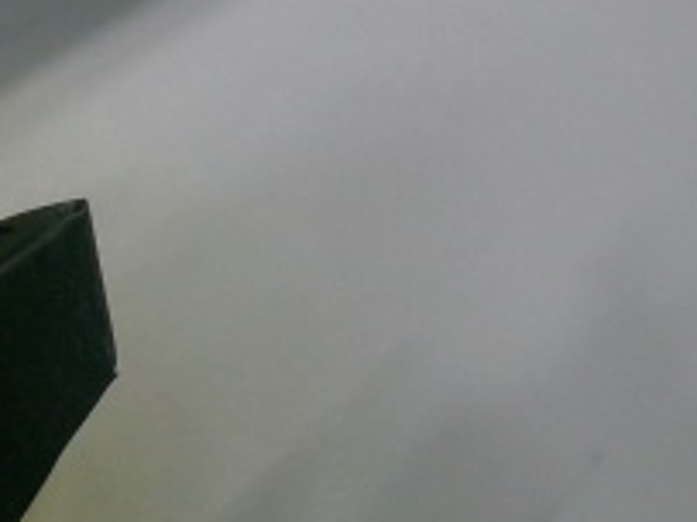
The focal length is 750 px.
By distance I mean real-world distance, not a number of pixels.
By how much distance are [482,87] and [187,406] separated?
0.330 ft

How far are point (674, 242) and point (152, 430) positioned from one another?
11.2cm

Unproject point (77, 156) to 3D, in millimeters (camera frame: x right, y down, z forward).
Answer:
(-64, -25, 182)

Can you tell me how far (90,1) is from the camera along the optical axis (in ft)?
0.691

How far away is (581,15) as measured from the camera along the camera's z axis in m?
0.189

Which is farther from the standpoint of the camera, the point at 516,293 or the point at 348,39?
the point at 348,39

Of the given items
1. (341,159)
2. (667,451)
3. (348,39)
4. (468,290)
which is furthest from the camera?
(348,39)

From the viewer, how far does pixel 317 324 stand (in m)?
0.152

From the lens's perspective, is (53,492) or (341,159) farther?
(341,159)

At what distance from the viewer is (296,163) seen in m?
0.174

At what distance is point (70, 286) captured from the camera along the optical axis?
0.283ft

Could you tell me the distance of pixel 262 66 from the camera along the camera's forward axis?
19.1 cm

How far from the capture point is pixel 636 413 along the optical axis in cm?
13.5

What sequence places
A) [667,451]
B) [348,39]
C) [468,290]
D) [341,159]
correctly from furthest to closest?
[348,39], [341,159], [468,290], [667,451]

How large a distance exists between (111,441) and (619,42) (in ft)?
0.488

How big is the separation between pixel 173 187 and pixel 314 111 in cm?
3.8

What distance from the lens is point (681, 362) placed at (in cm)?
13.9

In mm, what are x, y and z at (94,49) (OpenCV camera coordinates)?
(-66, -56, 200)

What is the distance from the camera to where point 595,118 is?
0.562ft

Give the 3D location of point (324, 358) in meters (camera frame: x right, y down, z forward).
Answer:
(-0.004, 0.019, 0.147)

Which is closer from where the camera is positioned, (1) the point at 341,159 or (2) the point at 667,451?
(2) the point at 667,451

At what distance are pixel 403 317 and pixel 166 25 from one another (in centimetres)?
10.9

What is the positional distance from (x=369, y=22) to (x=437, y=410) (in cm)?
10.7
